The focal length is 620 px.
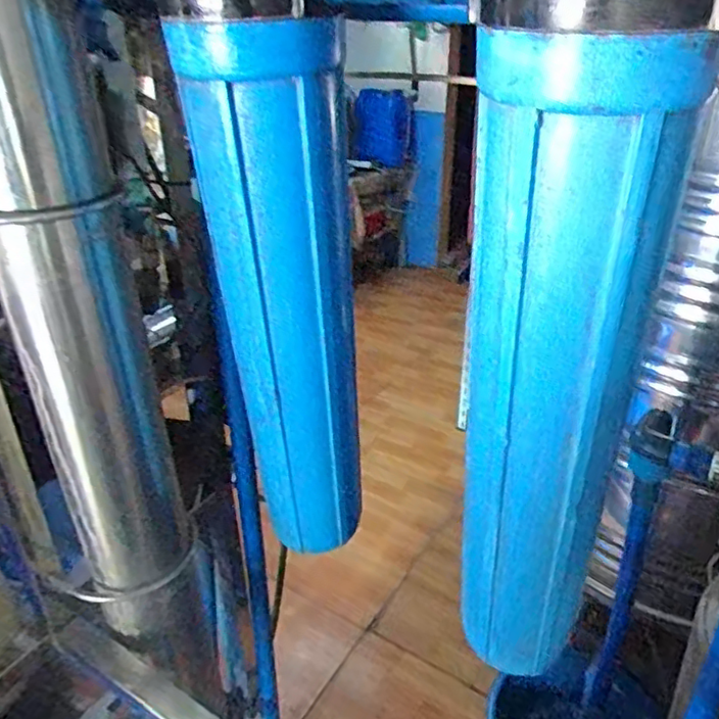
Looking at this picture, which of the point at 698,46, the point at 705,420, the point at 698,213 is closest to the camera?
the point at 698,46

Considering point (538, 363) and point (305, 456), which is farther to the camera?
point (305, 456)

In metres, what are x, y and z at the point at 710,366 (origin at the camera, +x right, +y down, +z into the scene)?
(0.677, 0.012, 1.170)

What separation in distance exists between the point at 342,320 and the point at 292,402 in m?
0.090

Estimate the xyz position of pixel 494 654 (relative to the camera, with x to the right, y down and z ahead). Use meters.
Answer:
(0.122, 0.264, 0.565)

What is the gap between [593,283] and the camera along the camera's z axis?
34.5 centimetres

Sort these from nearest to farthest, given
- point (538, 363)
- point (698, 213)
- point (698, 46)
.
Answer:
point (698, 46)
point (538, 363)
point (698, 213)

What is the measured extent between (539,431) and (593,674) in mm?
1176

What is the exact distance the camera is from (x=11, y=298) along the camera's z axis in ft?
1.725

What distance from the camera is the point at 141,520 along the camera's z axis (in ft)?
2.230

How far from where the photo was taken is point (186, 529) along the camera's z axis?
2.351ft

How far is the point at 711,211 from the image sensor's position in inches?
42.28

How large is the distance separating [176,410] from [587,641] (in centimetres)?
107.7

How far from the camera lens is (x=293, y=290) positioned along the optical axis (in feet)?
1.723

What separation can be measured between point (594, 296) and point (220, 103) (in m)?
0.288

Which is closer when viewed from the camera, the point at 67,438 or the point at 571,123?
the point at 571,123

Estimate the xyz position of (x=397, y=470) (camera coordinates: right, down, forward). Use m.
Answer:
(0.147, 0.417, 2.373)

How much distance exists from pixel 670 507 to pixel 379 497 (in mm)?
1061

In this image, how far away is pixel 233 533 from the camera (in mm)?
953

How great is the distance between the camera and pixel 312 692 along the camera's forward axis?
1.670m

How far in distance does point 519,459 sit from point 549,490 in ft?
0.111

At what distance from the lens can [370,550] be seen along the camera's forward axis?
6.622 feet

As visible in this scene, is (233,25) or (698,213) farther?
(698,213)
